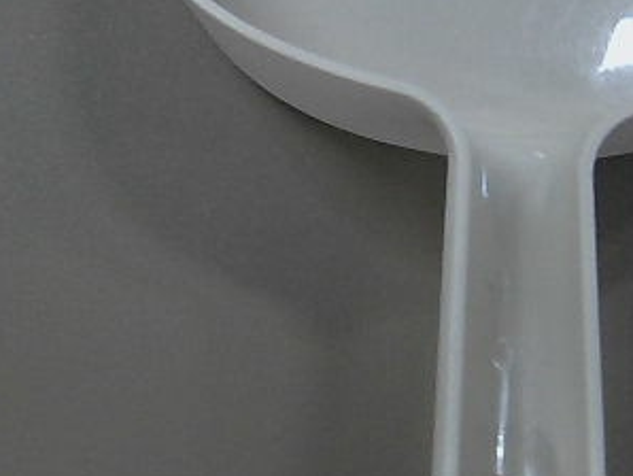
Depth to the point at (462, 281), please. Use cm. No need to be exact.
Maybe 20 cm.
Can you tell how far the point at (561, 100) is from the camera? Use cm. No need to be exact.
About 28 cm from the camera.
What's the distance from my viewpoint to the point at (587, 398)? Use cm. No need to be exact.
19 cm.
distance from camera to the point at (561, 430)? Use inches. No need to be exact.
Around 8 in.
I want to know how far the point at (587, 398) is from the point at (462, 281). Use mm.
33 mm or so.
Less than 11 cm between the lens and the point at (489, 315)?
Nope.
